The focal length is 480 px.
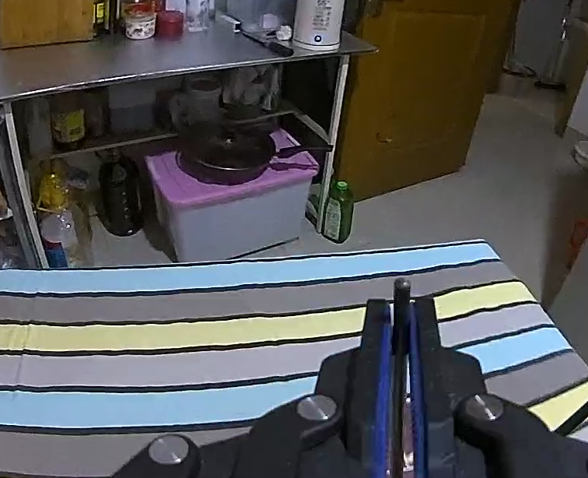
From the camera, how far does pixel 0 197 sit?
106.7 centimetres

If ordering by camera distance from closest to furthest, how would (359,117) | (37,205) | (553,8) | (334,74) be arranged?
(37,205) → (334,74) → (359,117) → (553,8)

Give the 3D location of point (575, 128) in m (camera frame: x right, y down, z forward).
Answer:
(1.824, -0.712, 2.687)

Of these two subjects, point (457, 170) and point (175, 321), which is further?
point (457, 170)

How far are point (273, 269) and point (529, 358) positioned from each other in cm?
34.5

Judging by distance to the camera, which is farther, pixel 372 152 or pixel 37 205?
pixel 372 152

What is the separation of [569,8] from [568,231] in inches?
97.99

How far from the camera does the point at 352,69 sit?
1535mm

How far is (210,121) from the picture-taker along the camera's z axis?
153.8 centimetres

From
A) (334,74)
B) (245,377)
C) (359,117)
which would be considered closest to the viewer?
(245,377)

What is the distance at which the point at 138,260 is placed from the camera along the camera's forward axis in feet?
5.228

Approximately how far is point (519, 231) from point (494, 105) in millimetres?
1484

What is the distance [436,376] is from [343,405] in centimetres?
2.0

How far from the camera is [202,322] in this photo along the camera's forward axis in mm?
552

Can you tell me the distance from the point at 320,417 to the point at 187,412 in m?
0.410

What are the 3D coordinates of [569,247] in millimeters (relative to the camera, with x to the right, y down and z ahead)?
(1170, 60, 1813)

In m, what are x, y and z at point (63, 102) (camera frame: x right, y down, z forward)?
(-0.726, -0.386, 1.309)

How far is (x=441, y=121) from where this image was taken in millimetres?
1959

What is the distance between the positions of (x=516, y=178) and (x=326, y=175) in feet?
3.904

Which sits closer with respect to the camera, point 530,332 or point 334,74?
point 530,332

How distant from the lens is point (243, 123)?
61.91 inches

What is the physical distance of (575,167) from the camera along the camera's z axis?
2404 millimetres

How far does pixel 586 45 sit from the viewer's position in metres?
2.412
